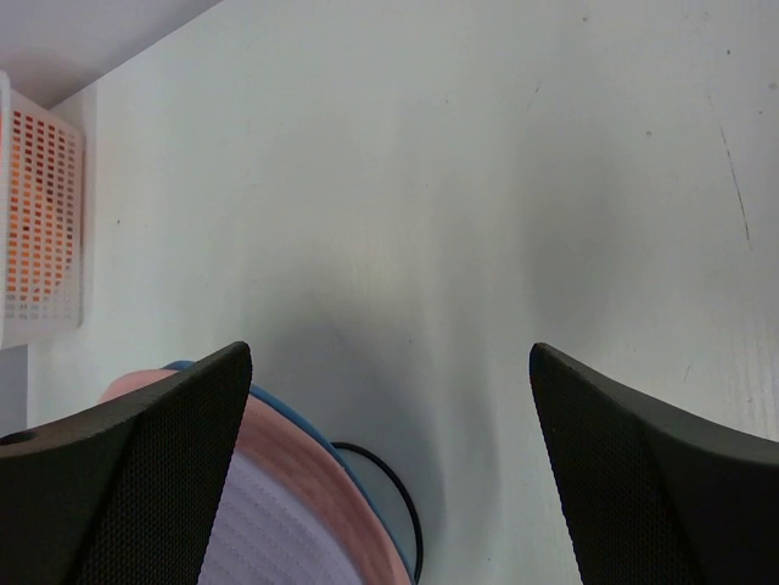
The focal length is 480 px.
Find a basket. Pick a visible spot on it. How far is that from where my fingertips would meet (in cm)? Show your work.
Where the fingertips would meet: at (391, 349), depth ≈ 14.9 cm
Basket: at (41, 151), depth ≈ 58.6 cm
Ahead = object depth − fingertip depth = 58.6 − 14.9 = 43.7 cm
Right of the fingertips ≈ -43.9 cm
Down from the fingertips ≈ -19.6 cm
Total distance = √(ahead² + right² + down²) = √(43.7² + (-43.9)² + (-19.6)²) = 65.0 cm
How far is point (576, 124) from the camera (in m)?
0.315
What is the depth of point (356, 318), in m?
0.397
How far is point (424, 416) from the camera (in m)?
0.359
